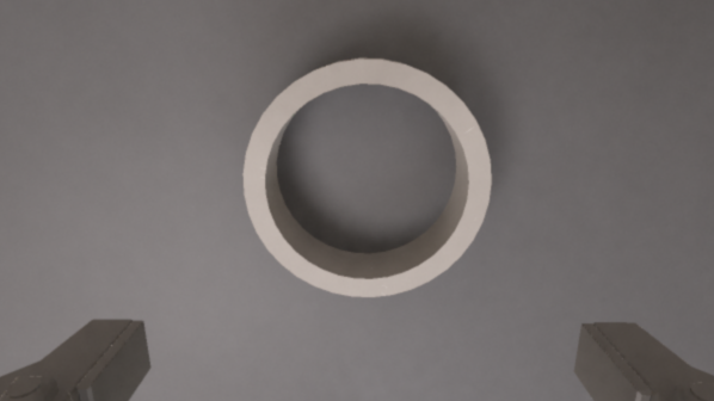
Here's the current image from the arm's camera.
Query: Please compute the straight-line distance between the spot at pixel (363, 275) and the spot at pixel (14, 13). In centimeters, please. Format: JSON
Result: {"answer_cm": 17}
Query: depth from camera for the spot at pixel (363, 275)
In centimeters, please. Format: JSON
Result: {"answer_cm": 19}
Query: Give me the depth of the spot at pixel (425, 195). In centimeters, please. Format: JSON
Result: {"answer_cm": 20}
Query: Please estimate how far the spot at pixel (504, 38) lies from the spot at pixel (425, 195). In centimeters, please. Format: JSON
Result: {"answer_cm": 7}
